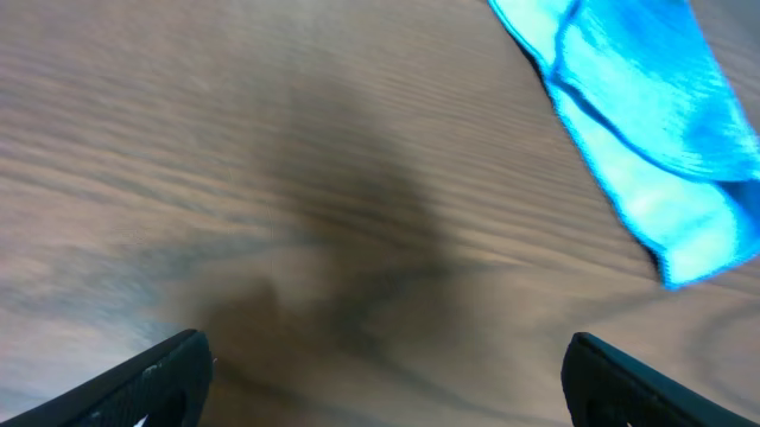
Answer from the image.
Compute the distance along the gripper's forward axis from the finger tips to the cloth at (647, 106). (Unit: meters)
0.21 m.
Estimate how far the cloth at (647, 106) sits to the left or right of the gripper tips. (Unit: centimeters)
Close to 19 cm to the right.
